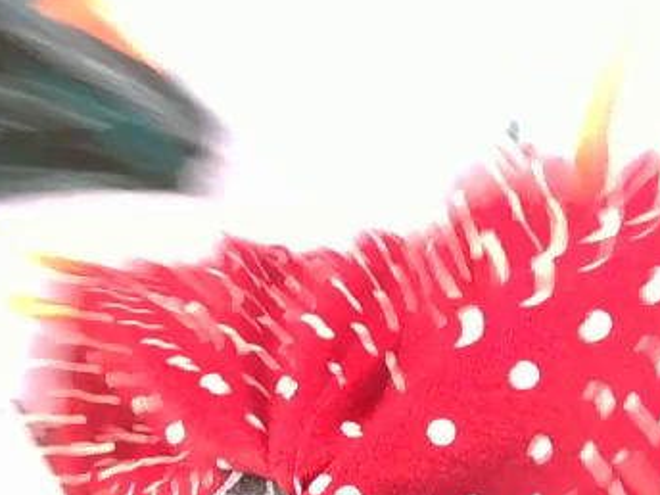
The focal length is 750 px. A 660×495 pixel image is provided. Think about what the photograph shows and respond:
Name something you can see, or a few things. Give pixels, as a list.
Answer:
- skirt [509, 388]

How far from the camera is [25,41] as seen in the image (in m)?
0.18

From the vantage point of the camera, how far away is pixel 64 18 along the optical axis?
0.18 metres

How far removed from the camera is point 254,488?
4.00 inches

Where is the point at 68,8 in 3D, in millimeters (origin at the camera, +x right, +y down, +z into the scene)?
(-62, -56, 182)

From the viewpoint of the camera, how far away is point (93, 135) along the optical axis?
19.1 centimetres

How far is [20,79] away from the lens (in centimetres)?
18.0

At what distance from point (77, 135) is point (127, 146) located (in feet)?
0.04

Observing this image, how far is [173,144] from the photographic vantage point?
7.85 inches

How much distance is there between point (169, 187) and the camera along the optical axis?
0.20 metres

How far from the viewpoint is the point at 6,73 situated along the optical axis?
179 mm

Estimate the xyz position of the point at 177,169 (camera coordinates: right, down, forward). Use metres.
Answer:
(-0.041, -0.020, 0.203)
